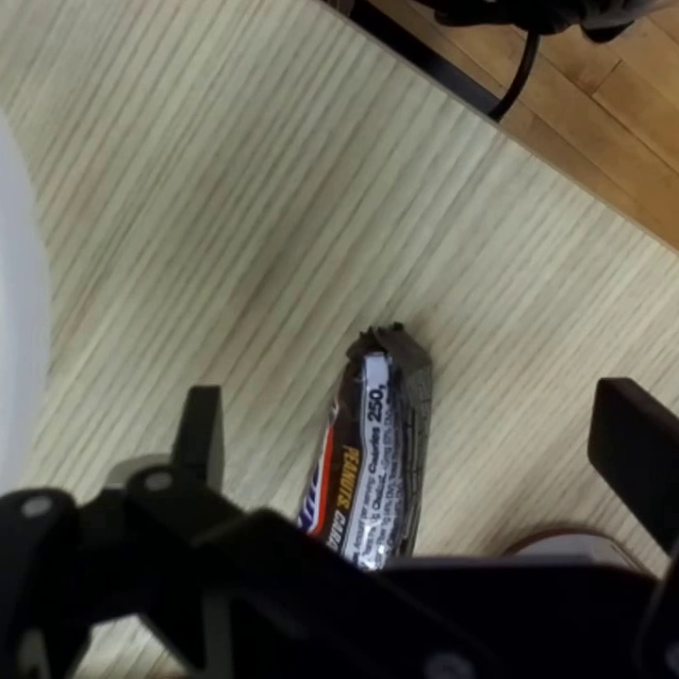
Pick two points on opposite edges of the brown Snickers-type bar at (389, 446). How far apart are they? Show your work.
Actual span ~ 2.9 cm
Edges: (325, 434), (426, 454)
Span in the image = sqrt((426 - 325)**2 + (454 - 434)**2) = 103 px
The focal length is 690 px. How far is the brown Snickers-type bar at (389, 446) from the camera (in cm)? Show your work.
Distance = focal length * actual span / span in the image = 690 * 2.9 / 103 = 19.4 cm
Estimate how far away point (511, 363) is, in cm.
21.3
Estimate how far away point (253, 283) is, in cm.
20.8
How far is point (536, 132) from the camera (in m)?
0.89
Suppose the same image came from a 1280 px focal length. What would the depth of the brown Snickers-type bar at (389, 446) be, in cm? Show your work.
Distance = focal length * actual span / span in the image = 1280 * 2.9 / 103 = 36.0 cm
